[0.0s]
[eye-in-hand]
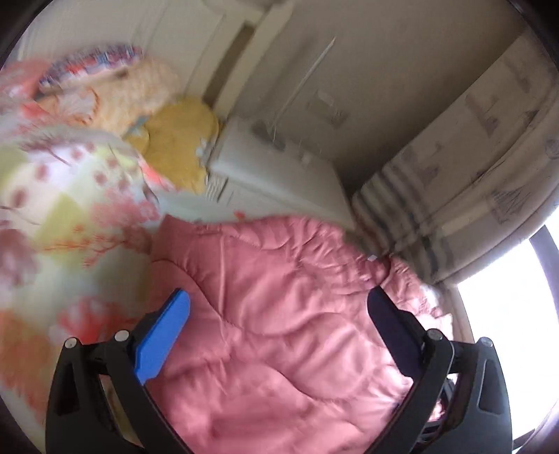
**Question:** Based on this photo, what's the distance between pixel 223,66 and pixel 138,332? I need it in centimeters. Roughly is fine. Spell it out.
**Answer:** Eighty-five centimetres.

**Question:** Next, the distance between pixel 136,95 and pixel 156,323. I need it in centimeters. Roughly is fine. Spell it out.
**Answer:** Sixty-one centimetres.

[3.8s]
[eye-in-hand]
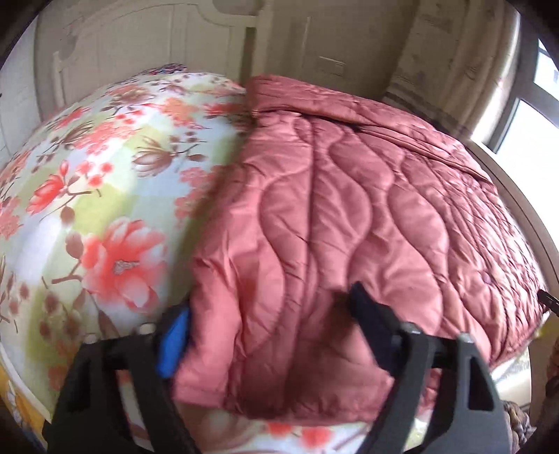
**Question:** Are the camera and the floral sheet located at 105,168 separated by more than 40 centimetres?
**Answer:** Nope.

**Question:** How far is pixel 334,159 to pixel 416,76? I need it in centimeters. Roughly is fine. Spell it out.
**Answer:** Ninety-eight centimetres.

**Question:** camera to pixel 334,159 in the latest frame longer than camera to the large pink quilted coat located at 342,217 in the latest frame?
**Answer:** Yep.

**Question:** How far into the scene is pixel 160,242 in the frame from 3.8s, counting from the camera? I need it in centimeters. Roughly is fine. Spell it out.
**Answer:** Fourteen centimetres.

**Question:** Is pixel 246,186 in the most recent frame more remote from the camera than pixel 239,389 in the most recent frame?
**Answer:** Yep.

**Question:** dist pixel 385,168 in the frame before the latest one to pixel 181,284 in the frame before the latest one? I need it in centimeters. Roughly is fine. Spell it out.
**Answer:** Eighty-seven centimetres.

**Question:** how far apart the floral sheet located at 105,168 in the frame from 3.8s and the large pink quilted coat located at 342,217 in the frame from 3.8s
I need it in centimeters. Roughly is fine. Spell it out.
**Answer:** Twenty-one centimetres.

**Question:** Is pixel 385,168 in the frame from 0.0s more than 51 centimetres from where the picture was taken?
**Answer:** Yep.

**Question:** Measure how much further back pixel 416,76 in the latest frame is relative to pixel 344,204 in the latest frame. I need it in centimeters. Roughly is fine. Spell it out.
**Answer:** Fifty centimetres.

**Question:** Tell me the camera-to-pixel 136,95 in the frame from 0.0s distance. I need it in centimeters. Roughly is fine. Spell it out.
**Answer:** Forty centimetres.

